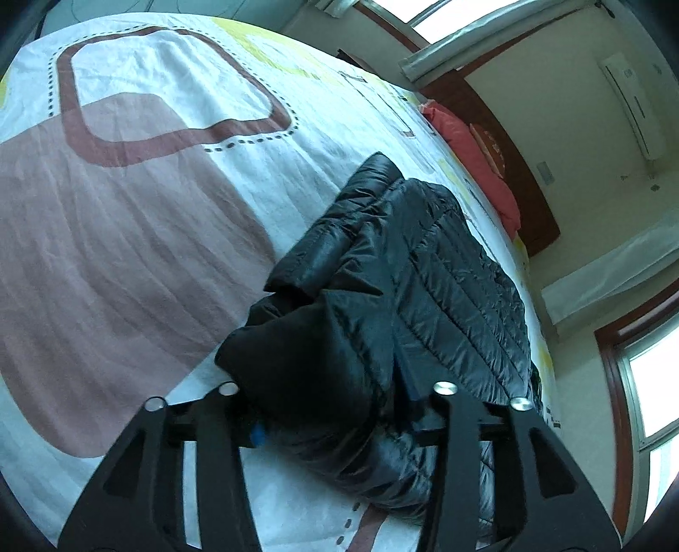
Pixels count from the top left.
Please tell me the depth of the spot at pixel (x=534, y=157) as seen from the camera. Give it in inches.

54

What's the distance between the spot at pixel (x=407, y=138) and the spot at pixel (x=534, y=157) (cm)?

162

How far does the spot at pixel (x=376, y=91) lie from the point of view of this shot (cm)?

62

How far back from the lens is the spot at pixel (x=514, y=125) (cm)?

134

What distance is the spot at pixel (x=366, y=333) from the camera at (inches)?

4

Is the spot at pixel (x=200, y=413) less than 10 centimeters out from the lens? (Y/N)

Y.

